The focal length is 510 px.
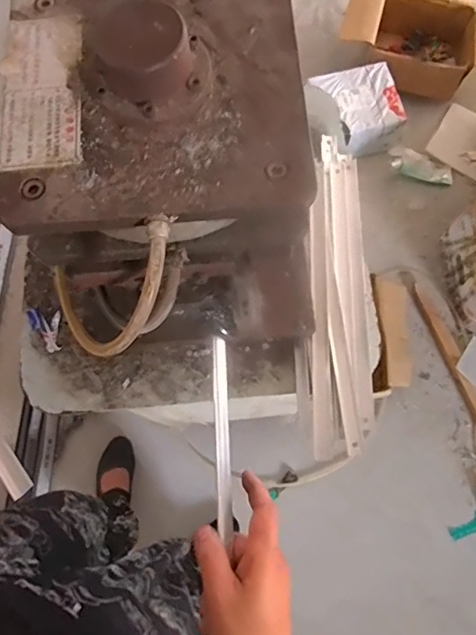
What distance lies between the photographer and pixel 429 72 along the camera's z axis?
1578 millimetres

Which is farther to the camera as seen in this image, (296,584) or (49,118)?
(296,584)

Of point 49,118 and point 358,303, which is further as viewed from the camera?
point 358,303

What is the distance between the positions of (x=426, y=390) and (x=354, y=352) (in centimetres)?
96.7

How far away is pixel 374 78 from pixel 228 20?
1.295m

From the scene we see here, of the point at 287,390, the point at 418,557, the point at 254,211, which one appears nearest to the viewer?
the point at 254,211

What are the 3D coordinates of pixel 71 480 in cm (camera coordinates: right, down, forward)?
(-43.9, 42.6, 135.5)

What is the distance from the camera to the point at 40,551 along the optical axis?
2.089 ft

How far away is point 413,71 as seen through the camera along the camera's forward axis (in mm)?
1593

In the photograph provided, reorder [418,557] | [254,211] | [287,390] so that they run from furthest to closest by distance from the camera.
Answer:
1. [418,557]
2. [287,390]
3. [254,211]

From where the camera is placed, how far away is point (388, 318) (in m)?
1.346

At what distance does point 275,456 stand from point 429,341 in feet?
1.841

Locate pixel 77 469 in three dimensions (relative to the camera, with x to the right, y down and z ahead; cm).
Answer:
(-42.8, 40.5, 137.6)

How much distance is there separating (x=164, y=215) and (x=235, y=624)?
0.285 metres

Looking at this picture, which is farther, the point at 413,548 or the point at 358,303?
the point at 413,548

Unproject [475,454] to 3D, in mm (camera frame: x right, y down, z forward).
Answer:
(643, 369, 1392)

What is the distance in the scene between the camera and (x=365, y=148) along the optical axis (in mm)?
1576

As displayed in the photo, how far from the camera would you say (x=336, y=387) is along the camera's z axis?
0.561 metres

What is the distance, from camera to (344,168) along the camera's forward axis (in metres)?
0.633

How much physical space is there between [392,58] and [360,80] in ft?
0.692

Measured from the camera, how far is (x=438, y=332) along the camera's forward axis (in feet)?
4.894

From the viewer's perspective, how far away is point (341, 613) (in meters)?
1.416

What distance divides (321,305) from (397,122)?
1116mm
